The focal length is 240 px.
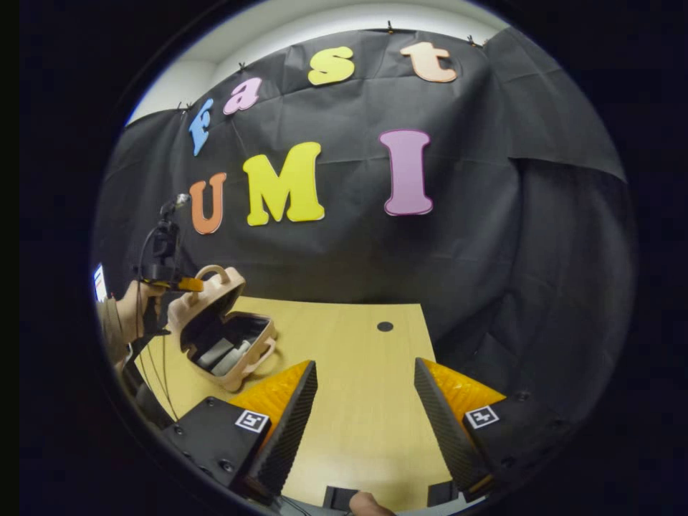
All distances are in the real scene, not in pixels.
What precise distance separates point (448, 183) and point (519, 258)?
0.403 metres

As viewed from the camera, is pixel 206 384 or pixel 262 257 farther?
pixel 262 257

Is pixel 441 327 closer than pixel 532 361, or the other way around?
pixel 532 361

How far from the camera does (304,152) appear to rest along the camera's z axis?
700 mm

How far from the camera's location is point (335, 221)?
29.27 inches

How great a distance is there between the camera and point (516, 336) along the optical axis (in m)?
0.617

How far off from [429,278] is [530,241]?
400mm

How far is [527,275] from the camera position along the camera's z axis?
1.922ft

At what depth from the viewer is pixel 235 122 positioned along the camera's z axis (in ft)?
2.372

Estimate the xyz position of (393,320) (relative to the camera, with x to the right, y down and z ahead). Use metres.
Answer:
(0.161, 0.238, 0.715)

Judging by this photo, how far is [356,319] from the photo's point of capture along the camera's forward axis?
74.4 cm

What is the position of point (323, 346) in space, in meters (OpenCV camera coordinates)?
(-0.065, 0.297, 0.623)

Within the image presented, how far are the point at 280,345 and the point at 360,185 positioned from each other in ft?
2.039

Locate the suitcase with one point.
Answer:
(223, 326)

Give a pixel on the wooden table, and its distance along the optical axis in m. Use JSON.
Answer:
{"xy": [349, 401], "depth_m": 0.414}

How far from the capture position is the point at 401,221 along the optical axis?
27.50 inches

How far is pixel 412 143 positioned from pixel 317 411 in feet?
2.837

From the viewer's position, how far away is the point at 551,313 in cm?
45.7

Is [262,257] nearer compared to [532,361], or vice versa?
[532,361]
